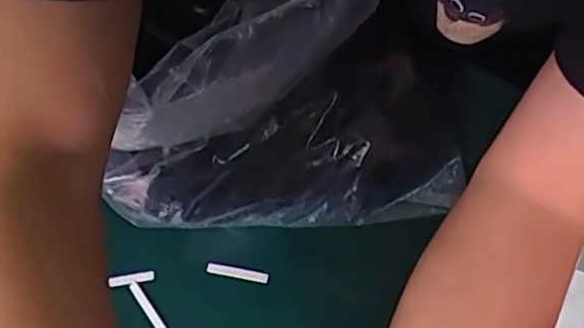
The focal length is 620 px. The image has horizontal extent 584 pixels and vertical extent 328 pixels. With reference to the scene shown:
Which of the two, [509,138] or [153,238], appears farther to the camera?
[153,238]

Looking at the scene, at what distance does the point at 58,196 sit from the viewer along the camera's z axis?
0.899 feet

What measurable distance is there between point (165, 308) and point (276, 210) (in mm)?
110

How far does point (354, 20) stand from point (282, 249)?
161mm

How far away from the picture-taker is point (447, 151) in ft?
1.388

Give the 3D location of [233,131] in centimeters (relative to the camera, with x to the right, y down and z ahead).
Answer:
(-3.4, -1.9, 36.9)

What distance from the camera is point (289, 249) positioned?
1.405ft

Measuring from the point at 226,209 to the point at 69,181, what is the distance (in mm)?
134

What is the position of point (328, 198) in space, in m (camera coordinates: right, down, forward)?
(0.024, 0.023, 0.414)

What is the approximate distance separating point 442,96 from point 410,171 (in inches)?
2.29

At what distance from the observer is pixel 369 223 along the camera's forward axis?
0.423 meters

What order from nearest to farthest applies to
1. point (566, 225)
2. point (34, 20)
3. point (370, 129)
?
1. point (34, 20)
2. point (566, 225)
3. point (370, 129)

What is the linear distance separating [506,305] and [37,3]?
0.260m

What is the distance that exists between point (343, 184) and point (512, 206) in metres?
0.116

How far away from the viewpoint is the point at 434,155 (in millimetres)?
420

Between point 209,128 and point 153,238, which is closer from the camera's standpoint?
point 209,128

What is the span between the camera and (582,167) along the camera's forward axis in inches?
12.21

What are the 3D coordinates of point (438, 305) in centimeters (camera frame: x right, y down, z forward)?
(7.9, 7.6, 33.5)

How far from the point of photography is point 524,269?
318mm

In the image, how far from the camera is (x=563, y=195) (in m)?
0.316

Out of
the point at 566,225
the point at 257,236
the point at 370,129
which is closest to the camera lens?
the point at 566,225

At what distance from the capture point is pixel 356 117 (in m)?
0.399

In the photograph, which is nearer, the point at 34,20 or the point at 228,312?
the point at 34,20
